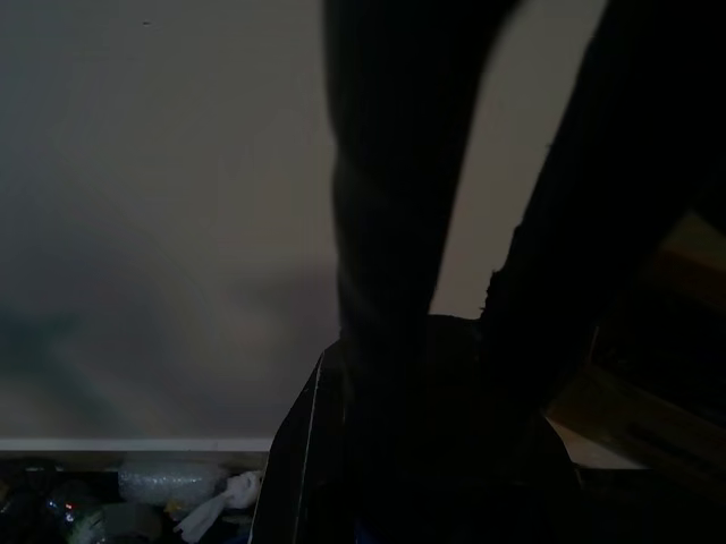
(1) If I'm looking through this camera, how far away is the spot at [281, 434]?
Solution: 2.9 inches
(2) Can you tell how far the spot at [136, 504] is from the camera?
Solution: 14.7 inches
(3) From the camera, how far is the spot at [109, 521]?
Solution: 14.1 inches
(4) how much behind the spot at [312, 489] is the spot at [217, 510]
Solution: 12.3 inches
